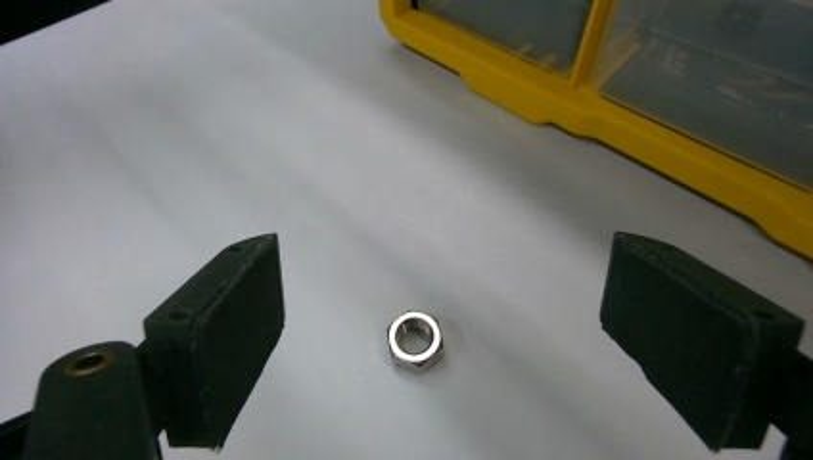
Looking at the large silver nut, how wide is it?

2.1 cm

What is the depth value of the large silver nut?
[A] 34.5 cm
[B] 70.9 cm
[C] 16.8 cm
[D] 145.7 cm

C

